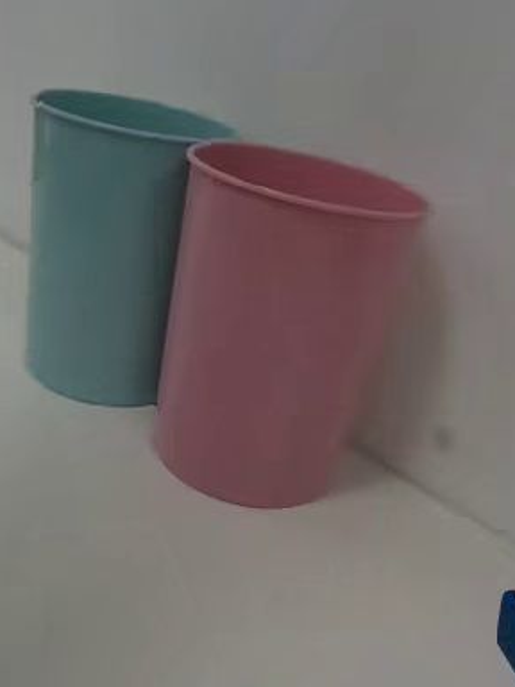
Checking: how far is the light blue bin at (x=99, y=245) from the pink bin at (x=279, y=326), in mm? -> ~164 mm
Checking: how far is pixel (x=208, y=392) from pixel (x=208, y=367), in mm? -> ~18 mm
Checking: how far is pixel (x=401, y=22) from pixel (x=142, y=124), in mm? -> ~235 mm
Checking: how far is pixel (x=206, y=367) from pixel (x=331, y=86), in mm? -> ~249 mm
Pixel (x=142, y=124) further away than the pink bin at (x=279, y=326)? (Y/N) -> Y
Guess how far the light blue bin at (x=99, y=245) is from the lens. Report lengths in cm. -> ~52.4 cm
